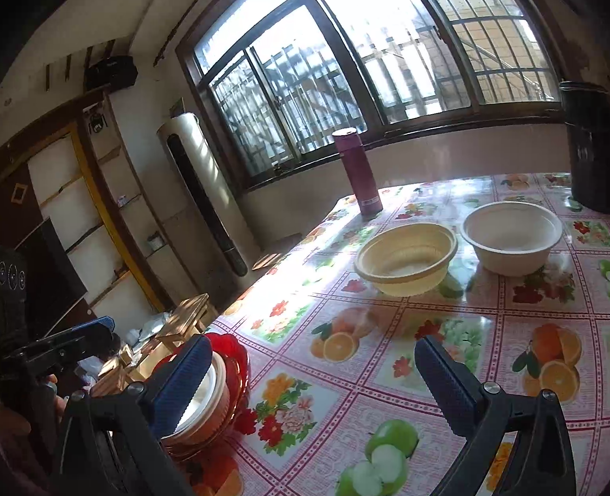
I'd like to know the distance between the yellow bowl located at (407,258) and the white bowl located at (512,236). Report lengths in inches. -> ~7 in
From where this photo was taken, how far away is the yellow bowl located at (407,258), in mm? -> ~359 mm
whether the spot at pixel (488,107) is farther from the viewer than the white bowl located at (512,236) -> yes
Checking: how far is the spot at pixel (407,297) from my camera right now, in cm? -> ~29 cm
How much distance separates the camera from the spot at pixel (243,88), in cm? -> ~166 cm
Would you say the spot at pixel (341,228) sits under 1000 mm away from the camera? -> yes
